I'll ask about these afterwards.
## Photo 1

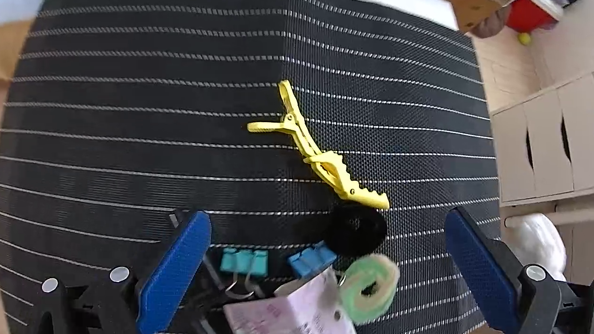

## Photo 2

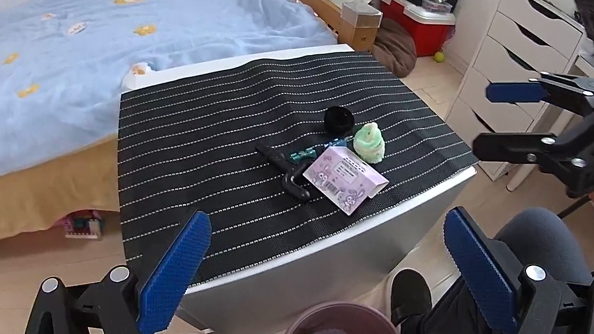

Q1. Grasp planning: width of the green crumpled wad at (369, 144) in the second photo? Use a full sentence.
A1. The width of the green crumpled wad at (369, 144) in the second photo is 3.5 centimetres.

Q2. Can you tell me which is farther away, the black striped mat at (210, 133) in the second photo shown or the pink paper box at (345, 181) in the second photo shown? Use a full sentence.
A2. Measured from the camera, the farther of the black striped mat at (210, 133) in the second photo shown and the pink paper box at (345, 181) in the second photo shown is the black striped mat.

